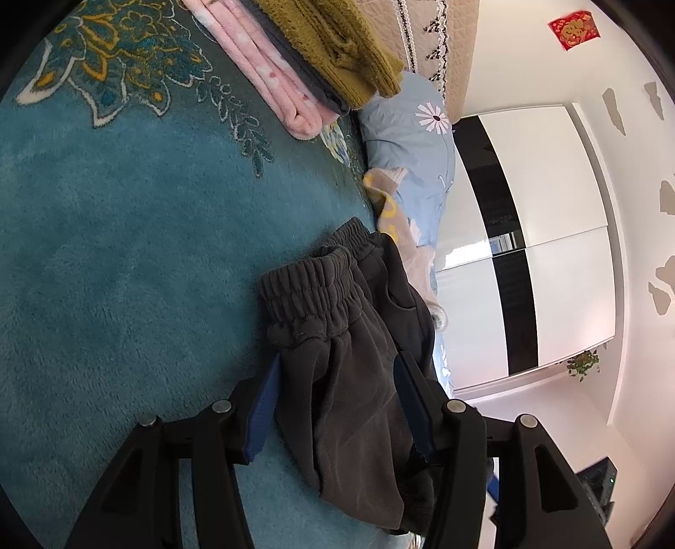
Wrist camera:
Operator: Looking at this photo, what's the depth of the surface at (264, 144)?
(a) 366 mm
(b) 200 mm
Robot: (b)
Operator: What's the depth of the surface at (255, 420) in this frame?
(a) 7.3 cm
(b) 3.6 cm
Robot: (a)
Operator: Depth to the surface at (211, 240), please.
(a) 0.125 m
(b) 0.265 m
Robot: (a)
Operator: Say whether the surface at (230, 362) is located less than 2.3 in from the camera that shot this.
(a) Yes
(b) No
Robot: (b)
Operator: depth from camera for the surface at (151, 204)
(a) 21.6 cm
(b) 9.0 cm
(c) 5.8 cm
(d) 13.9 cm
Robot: (b)
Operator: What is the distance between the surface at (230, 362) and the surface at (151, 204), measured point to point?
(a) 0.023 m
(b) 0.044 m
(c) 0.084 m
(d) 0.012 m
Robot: (c)
